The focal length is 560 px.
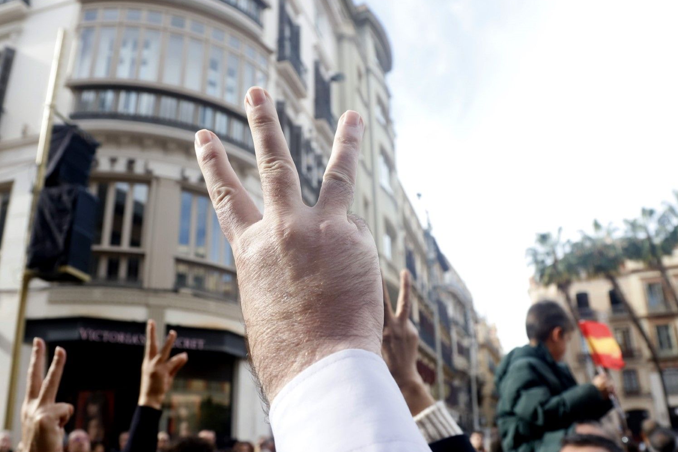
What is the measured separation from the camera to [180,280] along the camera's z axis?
12.8m

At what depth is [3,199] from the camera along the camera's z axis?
44.5 feet

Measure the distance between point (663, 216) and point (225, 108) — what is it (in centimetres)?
3663

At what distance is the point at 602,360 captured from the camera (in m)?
5.52

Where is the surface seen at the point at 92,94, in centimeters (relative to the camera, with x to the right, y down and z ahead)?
(-601, -321, 1320)

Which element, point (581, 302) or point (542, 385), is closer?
point (542, 385)

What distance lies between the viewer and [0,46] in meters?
14.7

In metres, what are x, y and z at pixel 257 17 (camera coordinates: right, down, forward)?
(-2.40, -6.11, 16.12)

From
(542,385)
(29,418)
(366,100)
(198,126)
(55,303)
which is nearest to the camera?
(29,418)

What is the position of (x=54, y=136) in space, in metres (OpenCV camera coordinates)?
(-5.45, -1.71, 10.34)

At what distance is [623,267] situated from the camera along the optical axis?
5053 centimetres

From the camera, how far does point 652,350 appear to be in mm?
39625

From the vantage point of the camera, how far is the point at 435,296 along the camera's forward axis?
37361 mm

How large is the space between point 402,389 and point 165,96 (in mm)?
12929

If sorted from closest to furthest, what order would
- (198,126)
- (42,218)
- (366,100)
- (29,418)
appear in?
1. (29,418)
2. (42,218)
3. (198,126)
4. (366,100)

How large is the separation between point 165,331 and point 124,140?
461 cm

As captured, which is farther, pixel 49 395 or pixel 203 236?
pixel 203 236

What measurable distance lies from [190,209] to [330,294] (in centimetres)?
1329

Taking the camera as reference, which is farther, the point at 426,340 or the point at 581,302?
the point at 581,302

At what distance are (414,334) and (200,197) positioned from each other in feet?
40.8

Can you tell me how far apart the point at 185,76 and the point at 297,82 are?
4.84 m

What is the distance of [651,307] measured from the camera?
51.6 meters

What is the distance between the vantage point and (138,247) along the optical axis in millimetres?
12724
